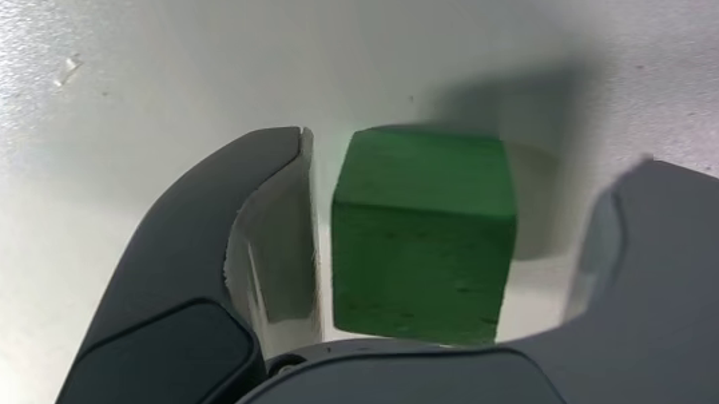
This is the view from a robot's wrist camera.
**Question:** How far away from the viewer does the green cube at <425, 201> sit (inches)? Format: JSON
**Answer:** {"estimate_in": 4.3}

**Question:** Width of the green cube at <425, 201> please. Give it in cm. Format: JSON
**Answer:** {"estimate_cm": 3.7}

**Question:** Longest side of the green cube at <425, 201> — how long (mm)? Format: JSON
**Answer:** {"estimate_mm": 52}

